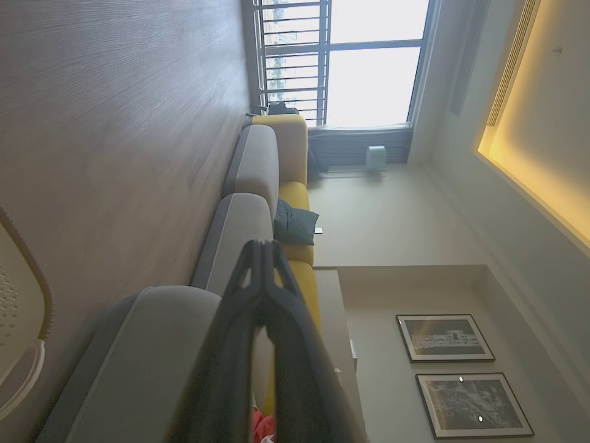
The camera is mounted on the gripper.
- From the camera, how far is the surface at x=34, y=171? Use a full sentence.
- In this image, the depth of the surface at x=34, y=171 is roughly 52 centimetres.
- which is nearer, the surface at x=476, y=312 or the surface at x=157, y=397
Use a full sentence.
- Depth-wise, of the surface at x=476, y=312 and the surface at x=157, y=397, the nearer is the surface at x=157, y=397.
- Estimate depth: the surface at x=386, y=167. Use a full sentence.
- Seen from the camera, the surface at x=386, y=167 lies at a depth of 382 centimetres.
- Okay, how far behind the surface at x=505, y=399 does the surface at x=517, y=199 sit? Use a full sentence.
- The depth gap between the surface at x=505, y=399 and the farther surface at x=517, y=199 is 53 centimetres.
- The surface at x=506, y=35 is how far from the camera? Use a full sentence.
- As far as I can tell, the surface at x=506, y=35 is 250 centimetres from the camera.
